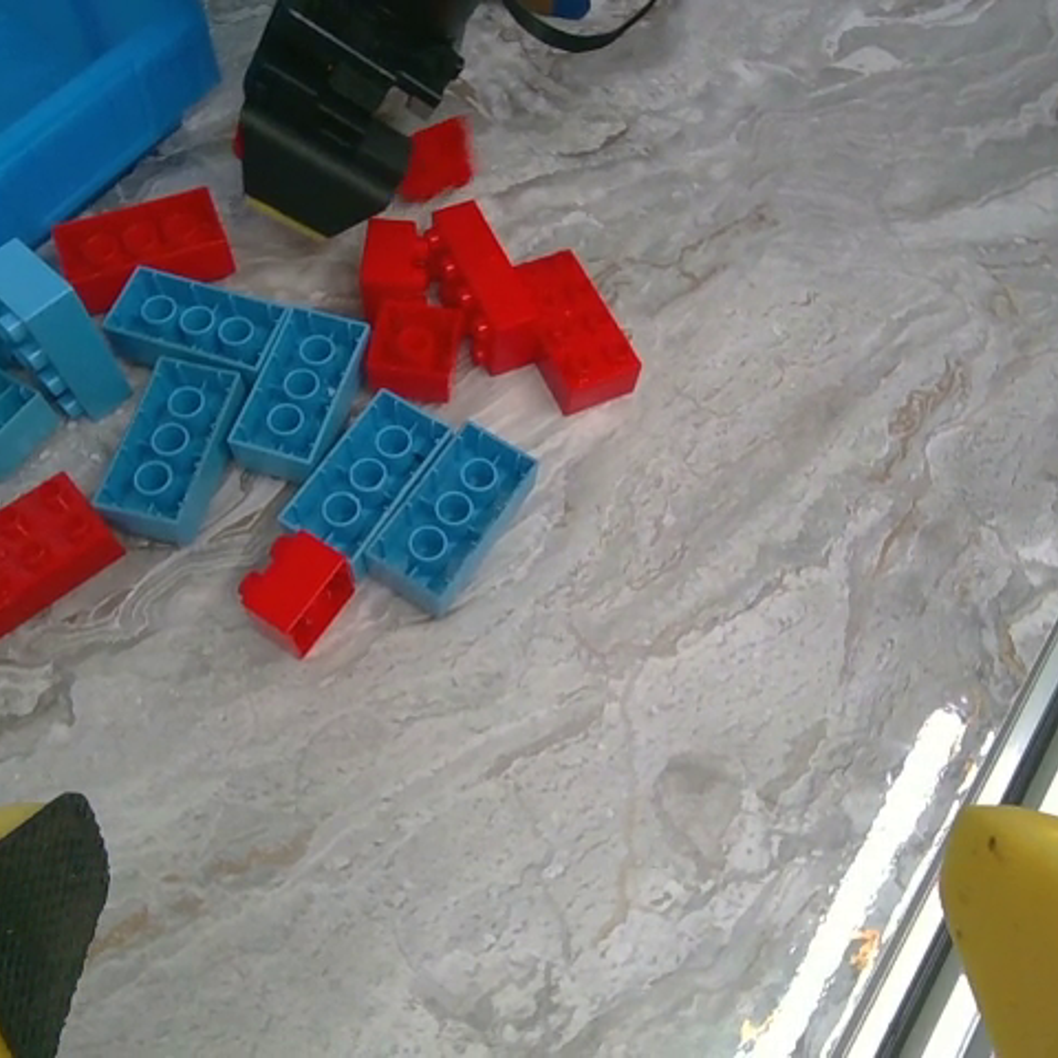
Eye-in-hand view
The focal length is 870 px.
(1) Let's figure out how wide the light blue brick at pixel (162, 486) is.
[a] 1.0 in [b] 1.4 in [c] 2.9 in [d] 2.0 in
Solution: b
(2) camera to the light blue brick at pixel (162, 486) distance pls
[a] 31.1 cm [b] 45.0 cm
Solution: a
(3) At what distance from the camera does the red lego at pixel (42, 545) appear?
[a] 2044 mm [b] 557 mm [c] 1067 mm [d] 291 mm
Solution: d
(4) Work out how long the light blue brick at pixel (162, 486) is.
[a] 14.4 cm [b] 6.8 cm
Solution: b
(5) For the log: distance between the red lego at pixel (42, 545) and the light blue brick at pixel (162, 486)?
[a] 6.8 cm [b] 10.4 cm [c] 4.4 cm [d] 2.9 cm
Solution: c
